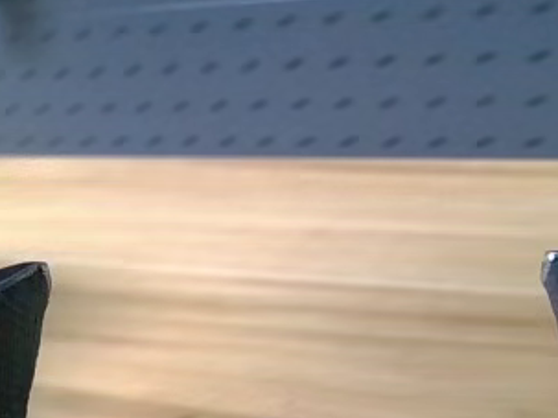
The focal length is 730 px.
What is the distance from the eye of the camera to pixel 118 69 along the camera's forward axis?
17.61 inches

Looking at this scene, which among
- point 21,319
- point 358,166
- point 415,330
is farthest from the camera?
point 358,166

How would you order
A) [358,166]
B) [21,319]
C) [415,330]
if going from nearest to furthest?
[21,319], [415,330], [358,166]

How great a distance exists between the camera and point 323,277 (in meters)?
0.356

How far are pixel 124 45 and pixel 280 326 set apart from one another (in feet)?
0.674

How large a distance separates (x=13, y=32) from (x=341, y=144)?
8.50 inches

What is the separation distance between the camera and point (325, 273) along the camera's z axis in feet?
1.175

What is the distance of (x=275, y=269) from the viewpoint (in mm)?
367

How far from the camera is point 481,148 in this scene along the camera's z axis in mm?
414

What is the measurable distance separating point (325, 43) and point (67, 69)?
6.67 inches

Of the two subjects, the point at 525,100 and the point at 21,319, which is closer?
the point at 21,319

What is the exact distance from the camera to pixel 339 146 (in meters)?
0.441

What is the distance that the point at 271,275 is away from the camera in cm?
36.3

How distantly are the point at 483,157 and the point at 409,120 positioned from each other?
0.046 m

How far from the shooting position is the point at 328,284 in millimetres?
352

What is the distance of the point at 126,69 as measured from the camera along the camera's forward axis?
446 mm

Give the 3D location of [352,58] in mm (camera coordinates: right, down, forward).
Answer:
(39, -82, 402)

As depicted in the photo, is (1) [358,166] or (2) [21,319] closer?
(2) [21,319]

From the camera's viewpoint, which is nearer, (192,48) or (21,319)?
(21,319)

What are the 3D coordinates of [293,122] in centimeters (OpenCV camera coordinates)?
(0.8, -5.2, 44.0)

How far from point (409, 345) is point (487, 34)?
0.165m

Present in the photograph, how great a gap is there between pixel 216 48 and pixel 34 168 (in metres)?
0.166

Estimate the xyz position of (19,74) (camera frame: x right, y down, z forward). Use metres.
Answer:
(-0.171, -0.089, 0.471)
